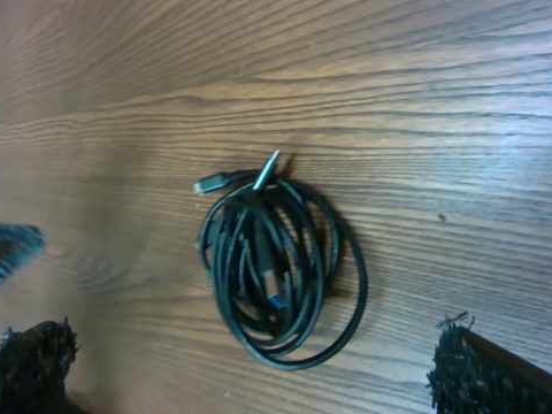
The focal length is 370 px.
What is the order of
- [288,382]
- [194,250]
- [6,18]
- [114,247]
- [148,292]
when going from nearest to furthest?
1. [288,382]
2. [194,250]
3. [148,292]
4. [114,247]
5. [6,18]

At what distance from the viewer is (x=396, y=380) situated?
0.215 metres

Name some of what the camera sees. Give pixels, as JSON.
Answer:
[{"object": "cables", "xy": [278, 270]}]

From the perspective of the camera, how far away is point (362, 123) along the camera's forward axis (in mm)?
215

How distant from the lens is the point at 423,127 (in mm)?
196

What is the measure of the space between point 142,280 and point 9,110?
0.369 metres

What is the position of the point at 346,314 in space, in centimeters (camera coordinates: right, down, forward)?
(4.3, 6.6, 23.0)

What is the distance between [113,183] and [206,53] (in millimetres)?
170

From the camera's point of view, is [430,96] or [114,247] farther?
[114,247]

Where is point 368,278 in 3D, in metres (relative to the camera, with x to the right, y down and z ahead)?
(0.054, 0.042, 0.220)

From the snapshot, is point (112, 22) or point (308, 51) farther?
point (112, 22)

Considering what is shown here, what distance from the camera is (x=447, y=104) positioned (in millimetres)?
189

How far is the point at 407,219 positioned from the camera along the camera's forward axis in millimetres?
204

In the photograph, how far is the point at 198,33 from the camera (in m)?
0.284

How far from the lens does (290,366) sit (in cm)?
22.5

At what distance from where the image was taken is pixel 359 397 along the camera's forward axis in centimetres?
23.0

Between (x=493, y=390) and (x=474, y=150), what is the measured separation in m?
0.135

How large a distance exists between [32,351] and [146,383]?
1.086ft
